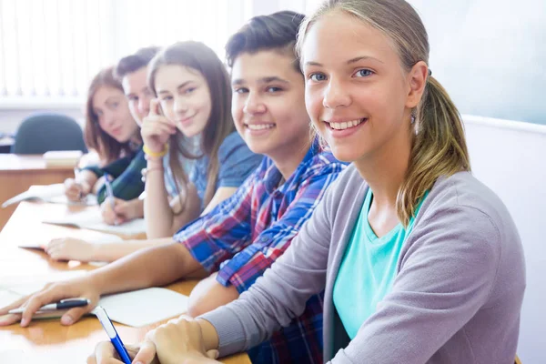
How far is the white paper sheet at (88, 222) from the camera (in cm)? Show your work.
Edges: (46, 218), (144, 233)
Physical span ≈ 34.5 cm
Span in pixels = √((144 − 46)² + (233 − 218)²) = 99 px
Focal length ≈ 580 px
Depth = focal length × physical span ÷ span in pixels = 580 × 34.5 ÷ 99 = 202.1 cm
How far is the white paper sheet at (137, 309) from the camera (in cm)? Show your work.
Edges: (106, 312), (188, 297)
Physical span ≈ 17.8 cm
Span in pixels = √((188 − 106)² + (312 − 297)²) = 83 px
Depth = focal length × physical span ÷ span in pixels = 580 × 17.8 ÷ 83 = 124.4 cm
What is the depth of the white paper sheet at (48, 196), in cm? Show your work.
Edges: (3, 202), (96, 199)
Physical span ≈ 38.8 cm
Span in pixels = √((96 − 3)² + (202 − 199)²) = 93 px
Depth = focal length × physical span ÷ span in pixels = 580 × 38.8 ÷ 93 = 242.0 cm
